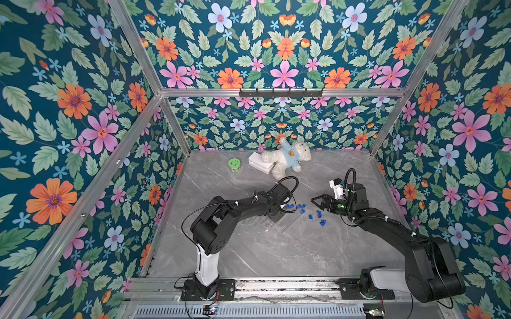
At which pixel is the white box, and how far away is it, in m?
(255, 159), 1.122 m
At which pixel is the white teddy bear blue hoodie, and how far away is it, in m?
(289, 155), 1.093 m
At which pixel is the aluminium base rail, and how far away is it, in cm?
(136, 288), 77.1 cm
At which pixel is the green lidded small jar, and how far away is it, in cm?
(234, 164), 109.6 cm
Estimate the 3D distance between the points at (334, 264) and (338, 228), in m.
0.162
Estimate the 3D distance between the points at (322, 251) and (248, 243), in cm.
32.4
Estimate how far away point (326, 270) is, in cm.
80.2
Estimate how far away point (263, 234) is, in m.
0.899
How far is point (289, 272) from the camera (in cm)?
79.9
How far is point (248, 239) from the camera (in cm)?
88.3
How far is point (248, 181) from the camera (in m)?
1.084
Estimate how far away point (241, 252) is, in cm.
85.3
